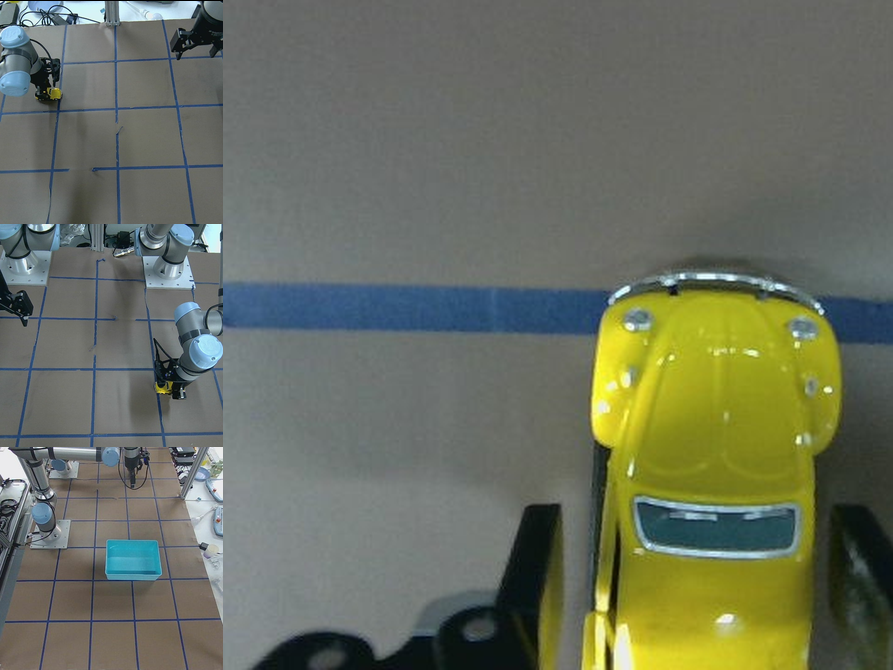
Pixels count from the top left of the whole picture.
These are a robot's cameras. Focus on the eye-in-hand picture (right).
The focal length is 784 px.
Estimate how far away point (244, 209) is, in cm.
16.5
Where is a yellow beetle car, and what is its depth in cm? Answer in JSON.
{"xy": [711, 432], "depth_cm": 13.8}
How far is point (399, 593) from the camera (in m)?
0.18
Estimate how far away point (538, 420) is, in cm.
17.1
